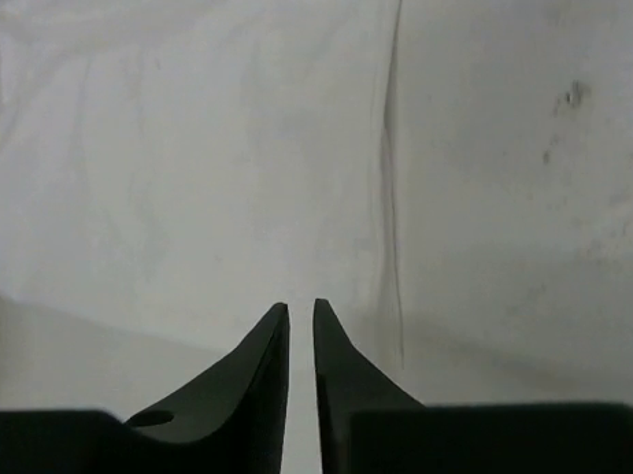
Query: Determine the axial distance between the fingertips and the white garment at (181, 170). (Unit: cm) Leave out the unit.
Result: 12
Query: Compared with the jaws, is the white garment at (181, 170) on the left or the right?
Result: left
